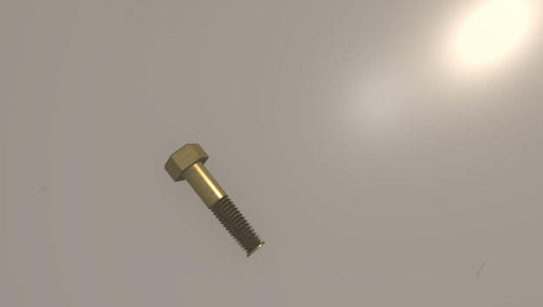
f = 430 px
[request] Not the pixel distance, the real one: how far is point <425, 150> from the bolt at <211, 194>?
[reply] About 4 in
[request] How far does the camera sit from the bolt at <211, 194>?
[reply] About 7 in
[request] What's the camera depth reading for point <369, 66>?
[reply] About 9 in
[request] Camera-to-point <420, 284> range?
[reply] About 7 in
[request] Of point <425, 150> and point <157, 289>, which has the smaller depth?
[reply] Point <157, 289>
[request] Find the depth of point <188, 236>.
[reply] About 7 in
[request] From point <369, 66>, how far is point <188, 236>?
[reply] About 5 in
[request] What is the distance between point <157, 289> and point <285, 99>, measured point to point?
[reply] About 4 in
